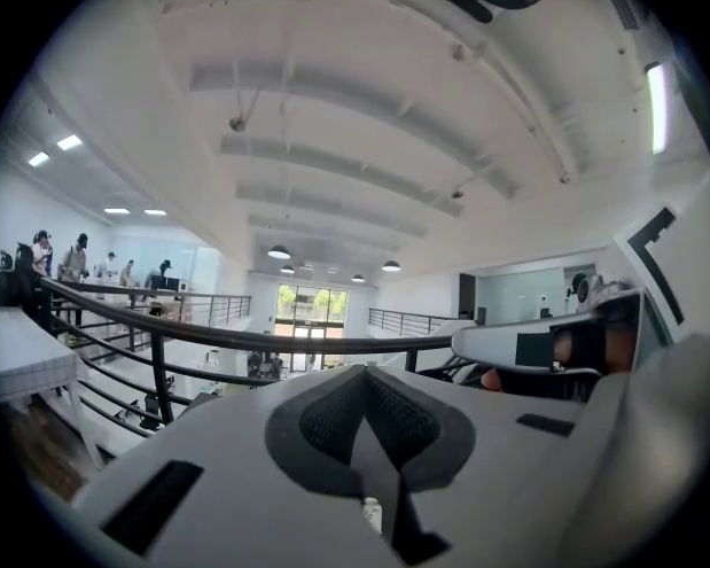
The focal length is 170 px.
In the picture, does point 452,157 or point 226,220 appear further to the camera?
point 226,220

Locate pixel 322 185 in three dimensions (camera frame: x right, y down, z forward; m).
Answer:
(-0.723, -2.179, 3.479)

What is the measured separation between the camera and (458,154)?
1.99 meters

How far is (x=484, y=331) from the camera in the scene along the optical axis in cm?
10.6

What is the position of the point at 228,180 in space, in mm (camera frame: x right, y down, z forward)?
(-2816, -2259, 3002)

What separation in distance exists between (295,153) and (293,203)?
4.881 ft

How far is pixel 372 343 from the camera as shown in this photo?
35.79 inches

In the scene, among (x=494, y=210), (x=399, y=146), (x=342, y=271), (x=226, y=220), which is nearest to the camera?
(x=399, y=146)

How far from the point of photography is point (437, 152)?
1979mm

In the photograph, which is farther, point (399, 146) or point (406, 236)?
point (406, 236)

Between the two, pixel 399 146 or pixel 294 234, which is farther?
pixel 294 234

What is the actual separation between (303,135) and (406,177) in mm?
2075

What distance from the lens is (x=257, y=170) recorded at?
292.5 centimetres

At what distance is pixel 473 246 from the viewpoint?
3.62 m

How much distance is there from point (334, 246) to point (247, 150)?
13.699 ft

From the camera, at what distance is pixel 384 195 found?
368.5cm

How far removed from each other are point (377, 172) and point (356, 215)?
4.980ft

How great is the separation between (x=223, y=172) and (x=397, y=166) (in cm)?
351.1

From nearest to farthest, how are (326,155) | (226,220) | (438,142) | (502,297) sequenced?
1. (438,142)
2. (326,155)
3. (226,220)
4. (502,297)

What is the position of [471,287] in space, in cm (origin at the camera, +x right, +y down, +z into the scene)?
(346.6, 12.1, 453.0)

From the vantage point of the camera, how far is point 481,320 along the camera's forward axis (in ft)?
10.57

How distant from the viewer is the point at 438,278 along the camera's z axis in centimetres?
466.6

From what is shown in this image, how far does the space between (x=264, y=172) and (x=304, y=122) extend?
1.57 meters
